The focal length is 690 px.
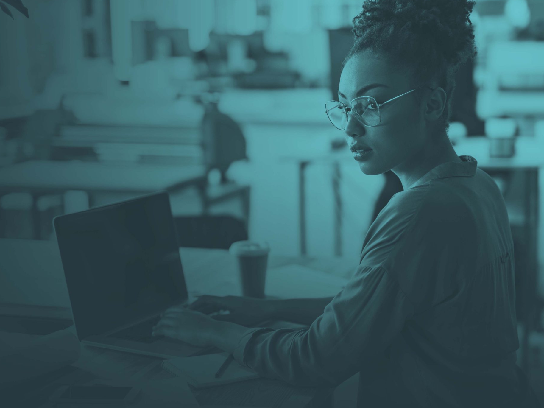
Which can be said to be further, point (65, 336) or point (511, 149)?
point (511, 149)

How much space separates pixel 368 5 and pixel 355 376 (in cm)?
173

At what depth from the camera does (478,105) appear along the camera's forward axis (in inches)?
237

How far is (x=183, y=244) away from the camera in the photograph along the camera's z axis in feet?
6.87

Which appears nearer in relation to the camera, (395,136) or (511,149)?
(395,136)

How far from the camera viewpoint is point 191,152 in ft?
16.7

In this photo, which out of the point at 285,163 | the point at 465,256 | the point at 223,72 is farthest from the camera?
the point at 223,72

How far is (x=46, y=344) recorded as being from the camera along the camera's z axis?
1.02 metres

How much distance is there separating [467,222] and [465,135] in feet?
8.78

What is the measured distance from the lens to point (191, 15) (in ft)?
23.6

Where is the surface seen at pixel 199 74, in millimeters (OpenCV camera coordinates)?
(-872, -1551, 8247)

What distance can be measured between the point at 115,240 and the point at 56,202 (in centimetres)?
275

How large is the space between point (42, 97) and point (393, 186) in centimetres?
323

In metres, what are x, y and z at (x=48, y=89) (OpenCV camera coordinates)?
(-1.88, -0.97, 5.73)

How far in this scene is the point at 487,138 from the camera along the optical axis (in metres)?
3.28

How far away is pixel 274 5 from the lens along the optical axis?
27.3ft

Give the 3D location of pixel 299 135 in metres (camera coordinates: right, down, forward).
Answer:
(0.28, -0.69, 7.05)

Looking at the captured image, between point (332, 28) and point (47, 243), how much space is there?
6.15 ft

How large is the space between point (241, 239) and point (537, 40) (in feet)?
17.9

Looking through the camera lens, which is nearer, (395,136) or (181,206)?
(395,136)

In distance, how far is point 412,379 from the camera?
0.95 meters

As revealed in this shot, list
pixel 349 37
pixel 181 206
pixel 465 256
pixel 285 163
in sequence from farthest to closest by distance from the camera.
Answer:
pixel 285 163 → pixel 181 206 → pixel 349 37 → pixel 465 256

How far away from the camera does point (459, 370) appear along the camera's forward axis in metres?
0.94
